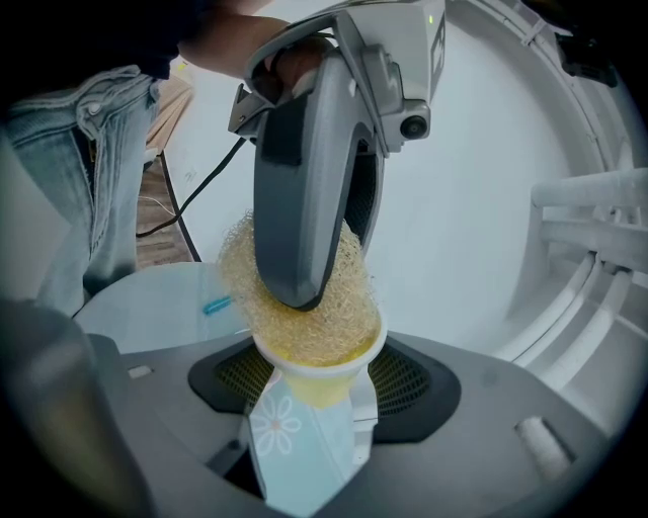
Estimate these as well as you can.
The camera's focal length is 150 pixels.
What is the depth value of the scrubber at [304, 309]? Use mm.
74 mm, roughly.

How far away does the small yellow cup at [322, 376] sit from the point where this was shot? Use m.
Approximately 0.044 m.

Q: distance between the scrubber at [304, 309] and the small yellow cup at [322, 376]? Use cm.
I'd say 3.4 cm.

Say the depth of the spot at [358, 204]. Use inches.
Depth: 4.7 in.

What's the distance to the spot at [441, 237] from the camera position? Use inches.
Roughly 21.8 in from the viewpoint.

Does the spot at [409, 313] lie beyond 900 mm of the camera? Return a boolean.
false

